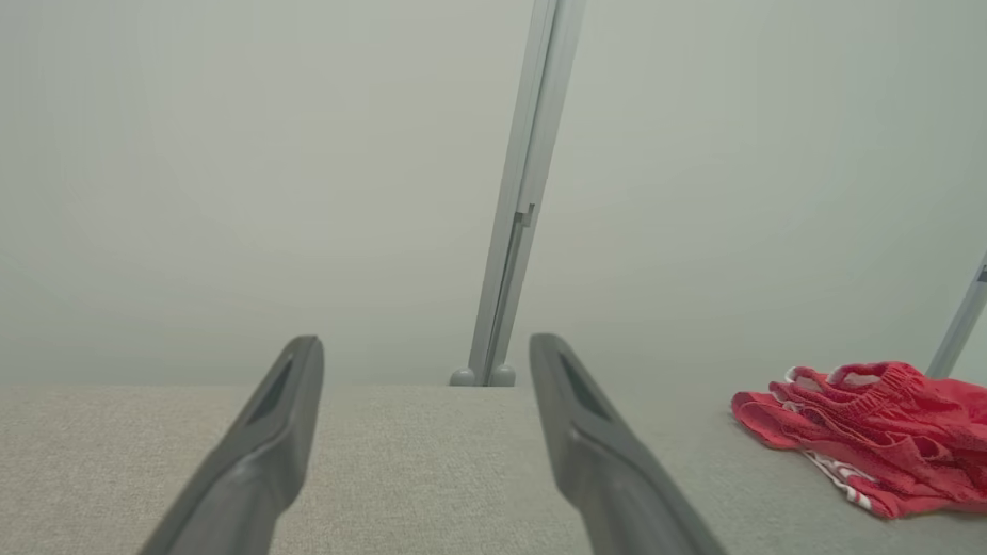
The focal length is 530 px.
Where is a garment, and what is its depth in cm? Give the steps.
Pixel: (927, 445)
Edge pixels: (895, 362), (895, 517)
Apparent span = 517 − 362 = 155 px
Actual span ≈ 11.5 cm
Depth = focal length × actual span ÷ apparent span = 530 × 11.5 ÷ 155 = 39.3 cm
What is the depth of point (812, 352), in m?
0.963
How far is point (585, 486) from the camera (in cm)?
7.6
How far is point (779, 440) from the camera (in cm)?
45.2
